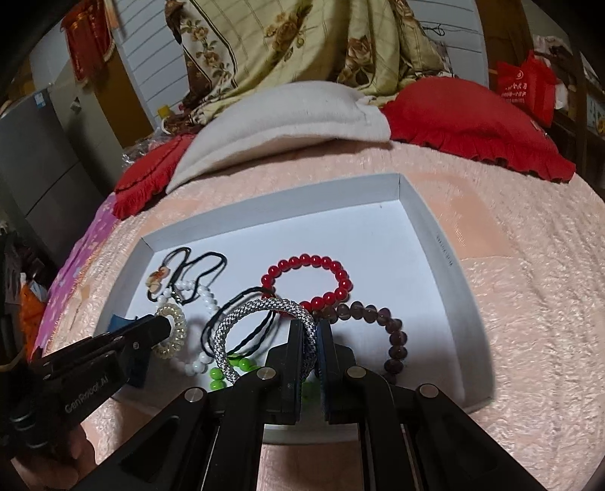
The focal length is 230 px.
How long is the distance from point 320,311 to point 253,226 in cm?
13.9

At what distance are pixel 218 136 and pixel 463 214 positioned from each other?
39.3 centimetres

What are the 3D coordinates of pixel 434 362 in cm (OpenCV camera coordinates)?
(8.0, 5.8, 11.9)

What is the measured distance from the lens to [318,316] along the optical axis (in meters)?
0.153

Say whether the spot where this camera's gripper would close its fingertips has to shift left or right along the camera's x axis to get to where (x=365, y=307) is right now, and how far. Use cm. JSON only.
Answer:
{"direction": "right", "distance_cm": 4.2}

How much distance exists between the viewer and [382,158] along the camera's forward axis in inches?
10.92

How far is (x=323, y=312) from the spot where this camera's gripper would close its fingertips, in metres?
0.028

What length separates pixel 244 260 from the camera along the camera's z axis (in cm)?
22.0

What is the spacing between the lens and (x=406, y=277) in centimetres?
16.3

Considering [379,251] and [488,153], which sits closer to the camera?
[379,251]

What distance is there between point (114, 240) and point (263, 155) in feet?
1.266

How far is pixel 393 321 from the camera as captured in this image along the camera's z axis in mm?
137

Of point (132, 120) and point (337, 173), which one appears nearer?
point (337, 173)

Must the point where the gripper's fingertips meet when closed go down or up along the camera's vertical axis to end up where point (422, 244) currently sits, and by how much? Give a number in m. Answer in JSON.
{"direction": "up", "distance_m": 0.056}

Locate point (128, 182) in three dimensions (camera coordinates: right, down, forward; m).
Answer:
(-0.430, -0.210, 0.421)

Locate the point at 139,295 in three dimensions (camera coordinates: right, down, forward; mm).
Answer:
(-205, 34, 237)

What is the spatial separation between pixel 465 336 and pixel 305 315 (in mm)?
98

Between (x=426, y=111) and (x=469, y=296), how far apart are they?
344 mm

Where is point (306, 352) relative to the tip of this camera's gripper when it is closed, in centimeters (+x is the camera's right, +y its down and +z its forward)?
(0.0, 0.6, -1.8)

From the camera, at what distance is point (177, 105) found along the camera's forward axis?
865 millimetres

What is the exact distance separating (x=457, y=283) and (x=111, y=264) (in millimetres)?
506

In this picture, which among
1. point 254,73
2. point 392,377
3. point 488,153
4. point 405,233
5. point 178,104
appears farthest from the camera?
point 178,104

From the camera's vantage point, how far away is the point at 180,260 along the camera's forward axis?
0.834 feet

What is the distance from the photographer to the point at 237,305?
0.186 metres

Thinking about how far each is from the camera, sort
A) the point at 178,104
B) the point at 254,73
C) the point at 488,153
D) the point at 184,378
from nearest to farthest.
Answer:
the point at 184,378 < the point at 488,153 < the point at 254,73 < the point at 178,104

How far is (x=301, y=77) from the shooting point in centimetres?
56.8

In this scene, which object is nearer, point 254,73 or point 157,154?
point 157,154
